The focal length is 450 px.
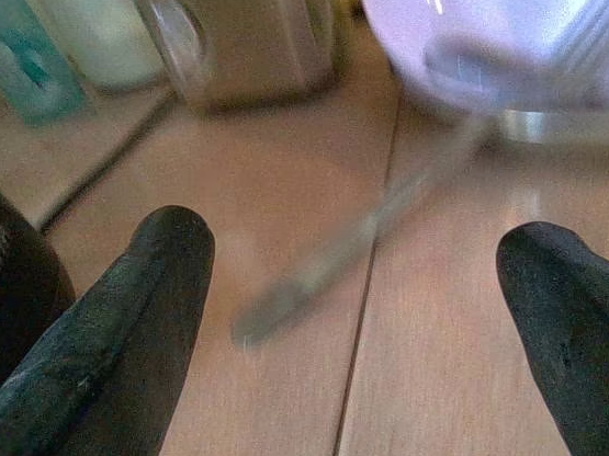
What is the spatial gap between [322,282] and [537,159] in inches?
4.10

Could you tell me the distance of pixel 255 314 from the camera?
0.165 metres

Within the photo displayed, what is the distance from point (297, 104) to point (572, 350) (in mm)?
239

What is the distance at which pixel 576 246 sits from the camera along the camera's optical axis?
0.082 m

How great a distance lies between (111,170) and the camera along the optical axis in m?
0.284

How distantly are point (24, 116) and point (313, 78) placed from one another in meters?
0.284

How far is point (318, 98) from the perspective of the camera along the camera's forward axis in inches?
11.11

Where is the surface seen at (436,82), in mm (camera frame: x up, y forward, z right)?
(59, 176, 53)

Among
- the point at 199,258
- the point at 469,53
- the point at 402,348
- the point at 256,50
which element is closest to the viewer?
the point at 199,258

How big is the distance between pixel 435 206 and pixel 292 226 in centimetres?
6.2

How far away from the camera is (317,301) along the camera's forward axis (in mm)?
161

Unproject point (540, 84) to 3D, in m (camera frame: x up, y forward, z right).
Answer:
(0.055, 0.165, 0.091)

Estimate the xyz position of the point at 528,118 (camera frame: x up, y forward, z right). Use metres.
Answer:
(0.039, 0.154, 0.080)

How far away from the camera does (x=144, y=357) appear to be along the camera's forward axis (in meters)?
0.068

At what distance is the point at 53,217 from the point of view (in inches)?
10.11

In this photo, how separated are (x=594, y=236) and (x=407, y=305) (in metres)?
0.069

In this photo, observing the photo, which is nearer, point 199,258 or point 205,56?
point 199,258

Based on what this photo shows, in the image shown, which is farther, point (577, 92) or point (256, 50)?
point (256, 50)

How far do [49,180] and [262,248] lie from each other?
18.8 cm

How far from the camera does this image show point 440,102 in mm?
177

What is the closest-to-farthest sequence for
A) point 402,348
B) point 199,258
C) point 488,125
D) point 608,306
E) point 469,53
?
1. point 608,306
2. point 199,258
3. point 402,348
4. point 488,125
5. point 469,53

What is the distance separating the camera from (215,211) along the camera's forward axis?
221 mm

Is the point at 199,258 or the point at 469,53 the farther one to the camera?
the point at 469,53
